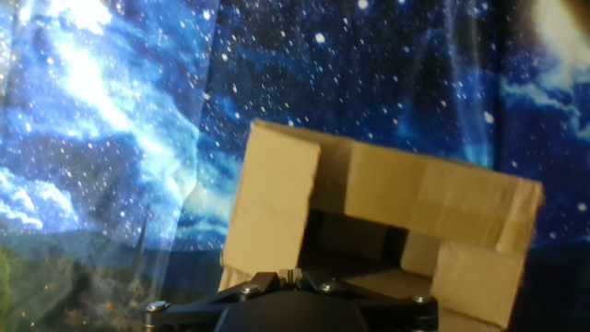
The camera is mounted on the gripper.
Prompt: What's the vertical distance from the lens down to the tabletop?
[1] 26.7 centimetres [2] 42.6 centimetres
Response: 2

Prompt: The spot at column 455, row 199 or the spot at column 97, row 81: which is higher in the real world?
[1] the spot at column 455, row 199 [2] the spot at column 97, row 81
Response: 1

